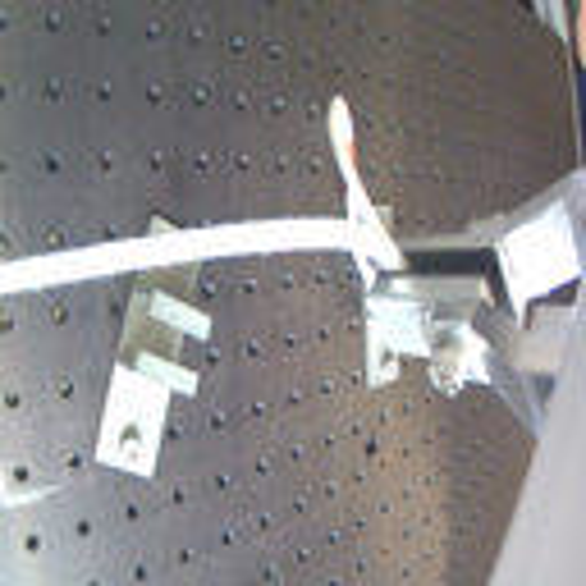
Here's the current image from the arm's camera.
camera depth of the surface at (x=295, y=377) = 28 centimeters
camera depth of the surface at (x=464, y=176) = 38 centimeters
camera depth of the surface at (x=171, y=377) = 20 centimeters
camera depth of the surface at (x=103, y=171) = 21 centimeters
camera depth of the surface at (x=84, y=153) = 20 centimeters
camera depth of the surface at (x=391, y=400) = 33 centimeters
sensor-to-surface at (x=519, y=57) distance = 46 centimeters
